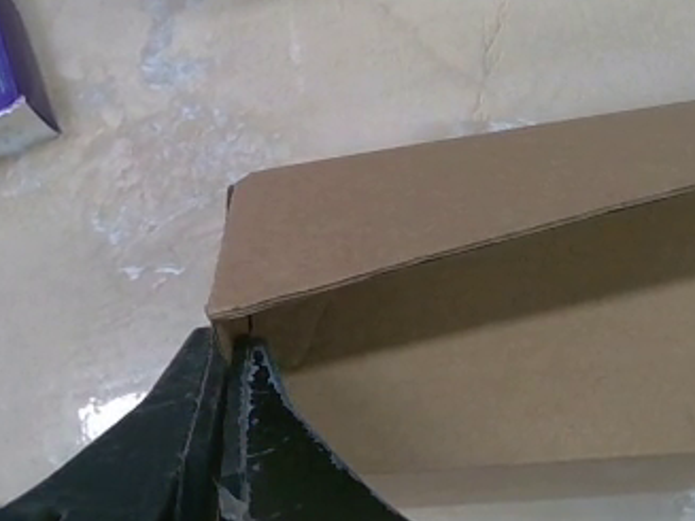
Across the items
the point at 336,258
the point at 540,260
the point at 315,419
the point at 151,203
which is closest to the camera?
the point at 336,258

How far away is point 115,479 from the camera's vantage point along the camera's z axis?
8.2 centimetres

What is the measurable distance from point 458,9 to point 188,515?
336mm

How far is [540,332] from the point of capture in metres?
0.176

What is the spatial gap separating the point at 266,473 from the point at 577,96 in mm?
310

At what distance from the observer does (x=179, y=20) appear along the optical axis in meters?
0.381

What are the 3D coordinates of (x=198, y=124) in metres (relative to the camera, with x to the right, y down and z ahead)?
(-0.068, -0.062, 0.369)

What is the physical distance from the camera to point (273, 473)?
3.36 inches

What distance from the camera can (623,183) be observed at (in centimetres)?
15.5

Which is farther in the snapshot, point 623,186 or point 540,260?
point 540,260

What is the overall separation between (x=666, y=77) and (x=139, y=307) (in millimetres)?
246

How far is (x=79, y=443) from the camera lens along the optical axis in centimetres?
34.2

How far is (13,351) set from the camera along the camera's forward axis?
1.154ft

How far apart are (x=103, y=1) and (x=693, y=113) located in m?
0.297

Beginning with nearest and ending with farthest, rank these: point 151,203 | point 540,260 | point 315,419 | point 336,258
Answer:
1. point 336,258
2. point 315,419
3. point 540,260
4. point 151,203

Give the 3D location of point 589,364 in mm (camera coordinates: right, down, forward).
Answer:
(48, 21, 173)

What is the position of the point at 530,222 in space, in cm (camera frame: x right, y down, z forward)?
(3.1, -0.7, 14.4)

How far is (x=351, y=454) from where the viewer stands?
16.1cm

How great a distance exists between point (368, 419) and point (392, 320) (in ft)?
0.074

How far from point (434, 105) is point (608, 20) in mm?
86

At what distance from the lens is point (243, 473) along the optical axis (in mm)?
86

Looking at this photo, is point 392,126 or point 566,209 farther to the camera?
point 392,126

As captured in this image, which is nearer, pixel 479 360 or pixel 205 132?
pixel 479 360
